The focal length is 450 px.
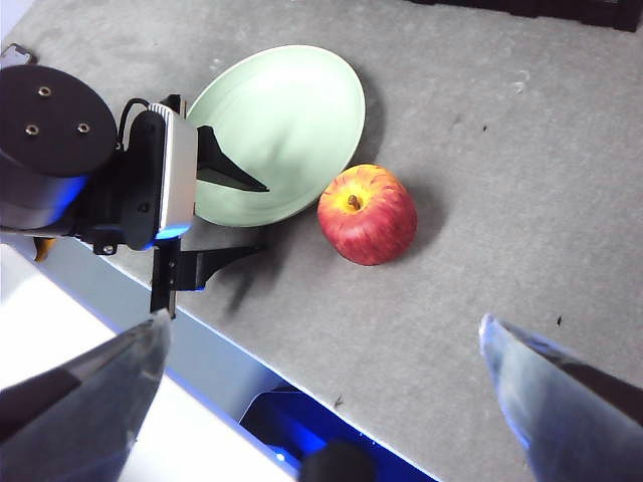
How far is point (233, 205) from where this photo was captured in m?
0.439

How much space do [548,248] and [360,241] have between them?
13.5 cm

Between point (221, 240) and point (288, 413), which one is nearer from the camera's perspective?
point (221, 240)

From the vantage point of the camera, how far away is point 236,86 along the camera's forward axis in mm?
500

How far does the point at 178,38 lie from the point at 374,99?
29.8 cm

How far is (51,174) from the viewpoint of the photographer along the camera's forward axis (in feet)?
0.684

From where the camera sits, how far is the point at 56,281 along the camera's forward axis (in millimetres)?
481

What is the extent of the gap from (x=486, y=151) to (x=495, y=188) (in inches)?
1.40

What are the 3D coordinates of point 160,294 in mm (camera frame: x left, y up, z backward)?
(118, -39, -317)

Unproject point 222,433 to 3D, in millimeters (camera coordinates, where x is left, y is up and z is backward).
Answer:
(83, -150, -351)

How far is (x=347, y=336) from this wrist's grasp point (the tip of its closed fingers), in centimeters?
22.3

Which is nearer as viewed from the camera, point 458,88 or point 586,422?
point 586,422

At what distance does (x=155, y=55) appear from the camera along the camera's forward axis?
0.576 m

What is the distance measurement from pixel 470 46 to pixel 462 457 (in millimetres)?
343

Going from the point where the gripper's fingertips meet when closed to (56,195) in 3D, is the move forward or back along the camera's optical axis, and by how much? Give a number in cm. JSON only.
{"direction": "forward", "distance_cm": 9.2}

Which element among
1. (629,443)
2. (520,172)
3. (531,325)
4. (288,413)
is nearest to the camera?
(629,443)

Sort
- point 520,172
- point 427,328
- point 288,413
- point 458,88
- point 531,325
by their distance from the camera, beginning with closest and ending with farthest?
point 531,325 → point 427,328 → point 520,172 → point 458,88 → point 288,413

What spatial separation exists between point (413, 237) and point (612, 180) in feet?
0.482

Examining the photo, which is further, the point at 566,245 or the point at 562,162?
the point at 562,162

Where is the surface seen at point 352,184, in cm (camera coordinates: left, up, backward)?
(-1.6, 4.0, -32.6)

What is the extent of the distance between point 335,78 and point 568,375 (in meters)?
0.393

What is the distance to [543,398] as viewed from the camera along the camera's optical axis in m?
0.103

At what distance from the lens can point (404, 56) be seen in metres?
0.439

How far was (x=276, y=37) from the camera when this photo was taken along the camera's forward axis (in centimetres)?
51.2

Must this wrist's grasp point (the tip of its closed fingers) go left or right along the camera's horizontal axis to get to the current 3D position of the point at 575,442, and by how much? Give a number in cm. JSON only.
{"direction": "right", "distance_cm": 5.1}

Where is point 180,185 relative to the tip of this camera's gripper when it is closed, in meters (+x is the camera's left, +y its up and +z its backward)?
(0.087, 0.057, -0.130)

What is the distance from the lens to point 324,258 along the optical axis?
0.384m
